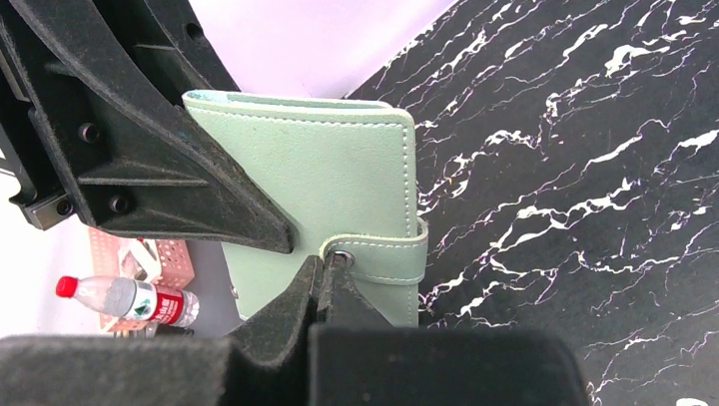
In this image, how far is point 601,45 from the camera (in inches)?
19.41

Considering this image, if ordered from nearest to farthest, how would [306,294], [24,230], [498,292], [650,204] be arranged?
[306,294]
[650,204]
[498,292]
[24,230]

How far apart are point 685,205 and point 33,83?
1.541 ft

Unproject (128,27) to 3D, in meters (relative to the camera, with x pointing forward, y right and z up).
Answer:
(0.151, -0.082, 0.062)

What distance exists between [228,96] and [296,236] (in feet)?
0.169

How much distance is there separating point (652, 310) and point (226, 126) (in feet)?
1.305

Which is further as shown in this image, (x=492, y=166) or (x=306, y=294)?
(x=492, y=166)

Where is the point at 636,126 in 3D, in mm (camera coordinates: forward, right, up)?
(439, 276, 77)

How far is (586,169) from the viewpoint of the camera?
1.485ft

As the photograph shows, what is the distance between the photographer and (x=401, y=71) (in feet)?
2.214

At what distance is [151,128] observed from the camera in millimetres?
132

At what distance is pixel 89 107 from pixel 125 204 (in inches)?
1.50

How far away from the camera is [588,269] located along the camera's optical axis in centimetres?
41.7

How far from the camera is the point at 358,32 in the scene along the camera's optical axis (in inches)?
27.75

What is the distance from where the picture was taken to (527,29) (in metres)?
0.562

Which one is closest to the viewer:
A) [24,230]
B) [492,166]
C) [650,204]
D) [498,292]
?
[650,204]

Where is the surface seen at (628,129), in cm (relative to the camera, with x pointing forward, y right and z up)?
(44.3, 27.1, 7.4)

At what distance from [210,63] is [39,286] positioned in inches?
102.80

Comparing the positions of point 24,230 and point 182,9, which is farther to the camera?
point 24,230

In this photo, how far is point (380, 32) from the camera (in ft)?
2.324

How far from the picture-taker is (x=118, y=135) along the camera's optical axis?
0.488 ft

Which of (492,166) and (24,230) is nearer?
(492,166)

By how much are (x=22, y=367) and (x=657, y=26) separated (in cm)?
58.4
